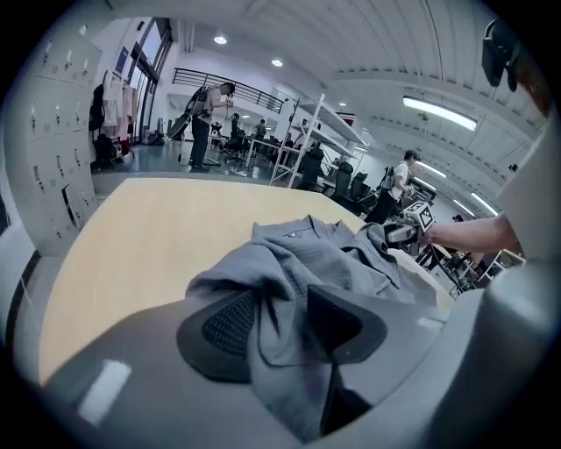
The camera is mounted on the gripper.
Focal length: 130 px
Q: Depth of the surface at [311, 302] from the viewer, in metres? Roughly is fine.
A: 0.08m.
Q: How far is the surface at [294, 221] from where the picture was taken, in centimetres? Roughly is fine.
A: 37cm.
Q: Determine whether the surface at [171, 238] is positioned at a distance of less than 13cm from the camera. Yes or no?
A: No.
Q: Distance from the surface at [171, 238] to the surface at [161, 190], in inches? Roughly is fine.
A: 9in.
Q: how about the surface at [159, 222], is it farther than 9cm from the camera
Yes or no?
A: Yes.
